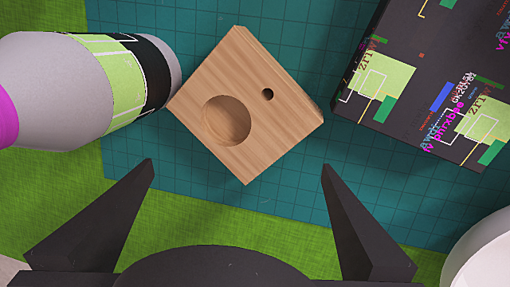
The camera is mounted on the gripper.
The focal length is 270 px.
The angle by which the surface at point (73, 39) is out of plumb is 0°.
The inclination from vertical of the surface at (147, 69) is 0°.
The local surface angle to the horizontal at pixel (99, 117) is 90°.
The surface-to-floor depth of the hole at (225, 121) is 0.012 m.
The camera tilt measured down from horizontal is 66°.
